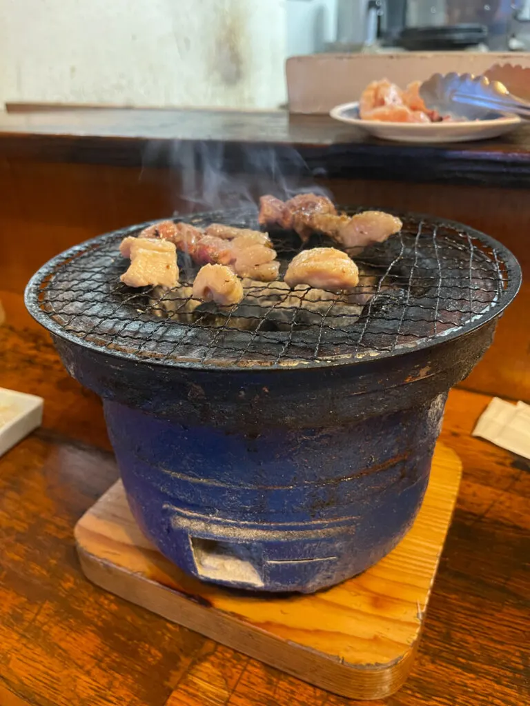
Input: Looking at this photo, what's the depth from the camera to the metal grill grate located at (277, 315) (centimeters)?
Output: 49.0 centimetres
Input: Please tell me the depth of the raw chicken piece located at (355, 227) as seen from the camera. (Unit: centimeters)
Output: 51.6 centimetres
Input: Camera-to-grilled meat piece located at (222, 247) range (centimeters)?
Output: 50.3 centimetres
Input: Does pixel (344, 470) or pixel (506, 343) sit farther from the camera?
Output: pixel (506, 343)
